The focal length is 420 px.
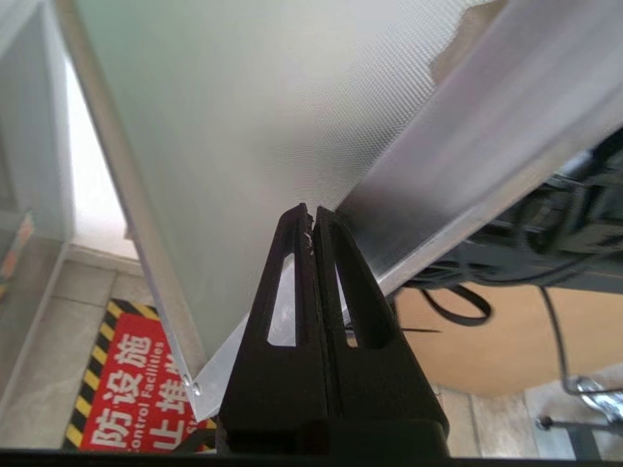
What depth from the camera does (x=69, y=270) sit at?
3.821 feet

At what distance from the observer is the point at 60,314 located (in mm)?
1140

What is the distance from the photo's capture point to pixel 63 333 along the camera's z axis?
1.140 meters

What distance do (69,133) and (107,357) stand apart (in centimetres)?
68.8

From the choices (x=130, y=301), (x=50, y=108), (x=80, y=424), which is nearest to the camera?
(x=50, y=108)

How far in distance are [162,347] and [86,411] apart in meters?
0.267

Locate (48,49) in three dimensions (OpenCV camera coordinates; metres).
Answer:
(-0.392, -0.275, 0.593)

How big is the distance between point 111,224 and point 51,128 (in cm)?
40.2

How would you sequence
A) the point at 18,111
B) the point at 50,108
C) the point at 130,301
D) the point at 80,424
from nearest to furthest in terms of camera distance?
the point at 18,111, the point at 50,108, the point at 80,424, the point at 130,301

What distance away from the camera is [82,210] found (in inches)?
39.10

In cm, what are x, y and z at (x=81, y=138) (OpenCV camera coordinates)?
(-45.9, -19.1, 80.1)

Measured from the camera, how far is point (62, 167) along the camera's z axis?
0.798 m

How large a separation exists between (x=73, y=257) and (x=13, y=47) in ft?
2.539

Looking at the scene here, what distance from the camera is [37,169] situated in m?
0.670

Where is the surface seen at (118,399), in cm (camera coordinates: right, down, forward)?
(-54.1, 46.6, 112.8)

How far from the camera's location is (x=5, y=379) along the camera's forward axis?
2.440 feet

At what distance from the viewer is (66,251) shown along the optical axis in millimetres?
1025

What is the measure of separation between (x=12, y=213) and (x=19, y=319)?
0.265 m

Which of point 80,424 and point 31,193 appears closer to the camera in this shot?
point 31,193

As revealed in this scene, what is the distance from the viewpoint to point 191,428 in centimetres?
118.6

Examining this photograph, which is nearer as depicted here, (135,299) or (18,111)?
(18,111)

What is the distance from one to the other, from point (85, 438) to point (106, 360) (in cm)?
21.1
